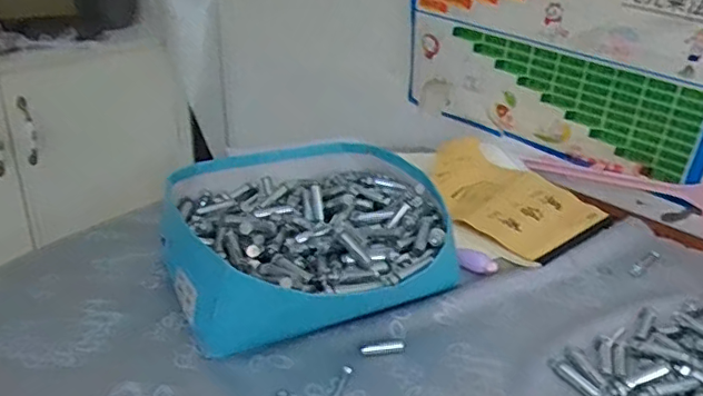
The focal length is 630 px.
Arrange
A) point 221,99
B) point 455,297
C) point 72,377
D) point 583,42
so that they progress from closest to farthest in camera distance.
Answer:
1. point 72,377
2. point 455,297
3. point 583,42
4. point 221,99

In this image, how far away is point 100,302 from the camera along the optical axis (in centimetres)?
62.3

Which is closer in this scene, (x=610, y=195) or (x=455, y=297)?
(x=455, y=297)

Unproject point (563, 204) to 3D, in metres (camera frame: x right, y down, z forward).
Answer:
(0.278, 0.008, 0.824)

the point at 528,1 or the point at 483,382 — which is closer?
the point at 483,382

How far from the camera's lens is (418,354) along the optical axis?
1.910 ft

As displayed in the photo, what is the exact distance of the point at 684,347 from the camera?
0.593 m

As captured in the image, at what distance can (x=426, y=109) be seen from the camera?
106.6 cm

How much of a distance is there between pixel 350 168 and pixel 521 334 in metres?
0.283

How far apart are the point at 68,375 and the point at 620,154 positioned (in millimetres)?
715

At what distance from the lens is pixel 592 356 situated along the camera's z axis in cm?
57.9

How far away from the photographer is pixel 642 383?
545 millimetres

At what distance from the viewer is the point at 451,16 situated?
37.27 inches

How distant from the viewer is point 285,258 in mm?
594

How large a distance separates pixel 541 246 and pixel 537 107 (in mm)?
243

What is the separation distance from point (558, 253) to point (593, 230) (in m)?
0.081

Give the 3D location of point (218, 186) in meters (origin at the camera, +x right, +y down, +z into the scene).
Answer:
(-0.152, -0.013, 0.718)

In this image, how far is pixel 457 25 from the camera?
0.946 metres

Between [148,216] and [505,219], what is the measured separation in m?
0.432

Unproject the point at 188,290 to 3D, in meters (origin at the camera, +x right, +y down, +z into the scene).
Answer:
(-0.149, 0.085, 0.573)

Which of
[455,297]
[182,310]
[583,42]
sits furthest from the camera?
[583,42]

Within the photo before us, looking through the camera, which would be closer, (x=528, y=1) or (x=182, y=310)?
(x=182, y=310)

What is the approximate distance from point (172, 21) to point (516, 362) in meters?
1.121
